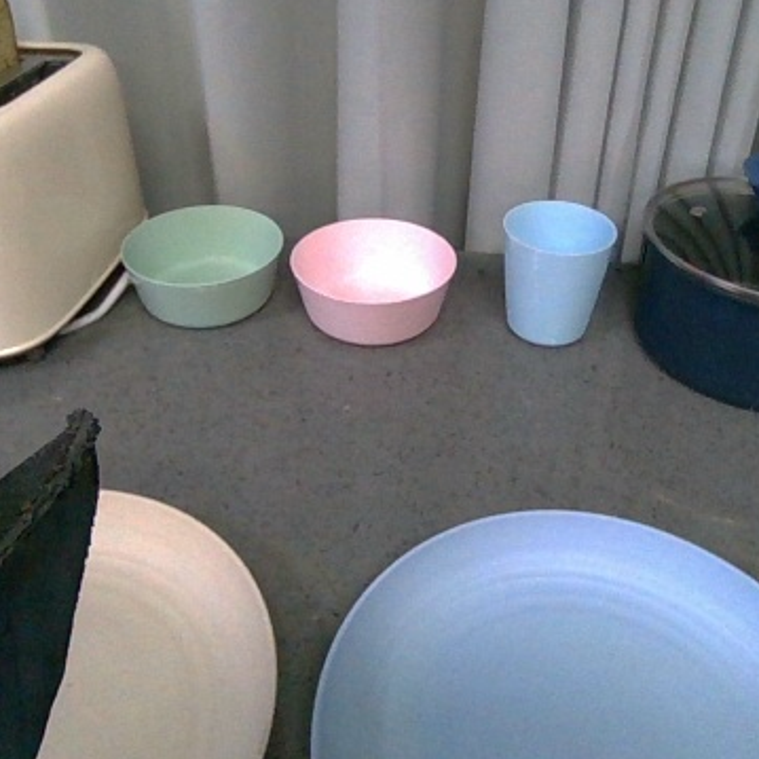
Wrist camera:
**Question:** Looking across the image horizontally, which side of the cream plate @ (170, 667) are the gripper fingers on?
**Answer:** Right

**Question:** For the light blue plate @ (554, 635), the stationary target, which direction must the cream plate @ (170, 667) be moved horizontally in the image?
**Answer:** Right

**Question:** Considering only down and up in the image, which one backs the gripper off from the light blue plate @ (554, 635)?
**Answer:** Up

